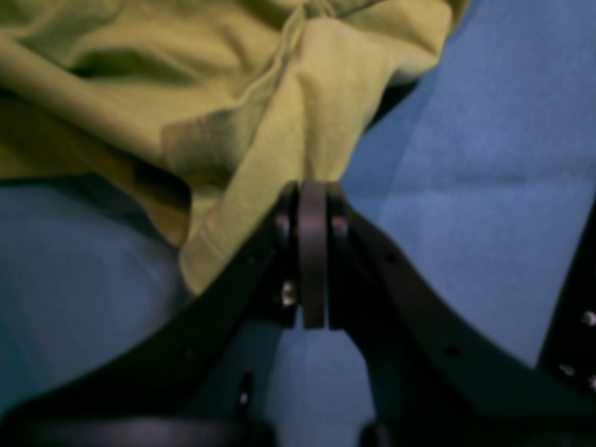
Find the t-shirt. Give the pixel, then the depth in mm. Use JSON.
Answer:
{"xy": [271, 125], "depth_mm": 129}

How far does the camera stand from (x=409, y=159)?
16.2 centimetres

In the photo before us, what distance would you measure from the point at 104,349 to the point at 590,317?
0.766 ft

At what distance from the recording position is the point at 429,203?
0.524 feet

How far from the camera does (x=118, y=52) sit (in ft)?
0.509

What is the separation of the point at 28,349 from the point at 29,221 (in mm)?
71

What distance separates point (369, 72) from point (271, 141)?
0.046 m

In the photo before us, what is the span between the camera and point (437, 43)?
0.479ft

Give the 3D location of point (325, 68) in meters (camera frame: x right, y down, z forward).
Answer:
(0.010, -0.058, 0.126)

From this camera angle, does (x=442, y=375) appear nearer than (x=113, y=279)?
Yes

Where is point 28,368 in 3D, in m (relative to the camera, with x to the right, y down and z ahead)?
(-0.149, 0.080, 0.197)

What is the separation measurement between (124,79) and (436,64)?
14.8 cm

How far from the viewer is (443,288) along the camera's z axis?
15.7 cm

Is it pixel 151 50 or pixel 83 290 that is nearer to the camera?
pixel 151 50

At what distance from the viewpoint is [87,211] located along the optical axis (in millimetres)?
196

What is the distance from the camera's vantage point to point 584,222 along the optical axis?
0.473ft

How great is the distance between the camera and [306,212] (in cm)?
9.4

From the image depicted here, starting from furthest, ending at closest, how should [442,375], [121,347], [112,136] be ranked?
[121,347] → [112,136] → [442,375]
